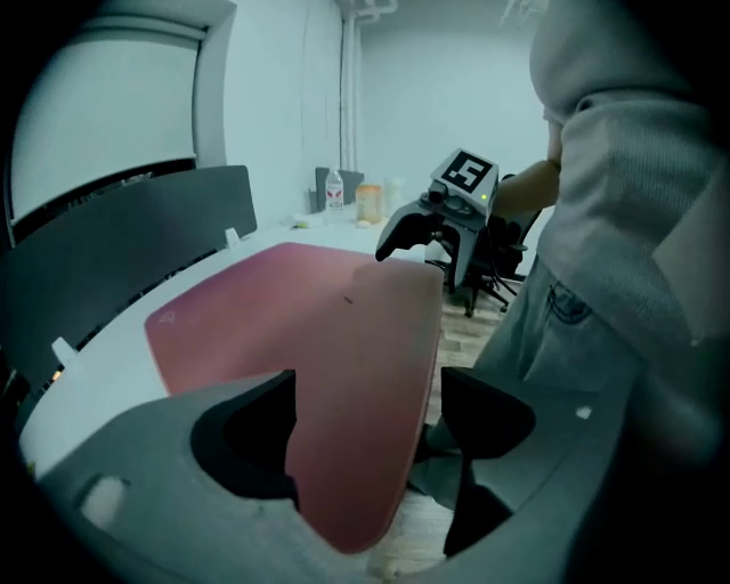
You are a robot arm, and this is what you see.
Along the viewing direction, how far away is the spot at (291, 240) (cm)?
About 49.4 centimetres
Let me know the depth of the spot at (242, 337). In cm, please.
About 17.6 centimetres
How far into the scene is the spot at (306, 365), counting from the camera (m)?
About 0.152 metres
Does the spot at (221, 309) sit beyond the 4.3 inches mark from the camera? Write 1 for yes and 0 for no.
1
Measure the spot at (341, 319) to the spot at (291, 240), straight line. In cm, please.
About 39.6 centimetres
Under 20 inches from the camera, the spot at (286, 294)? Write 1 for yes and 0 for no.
1
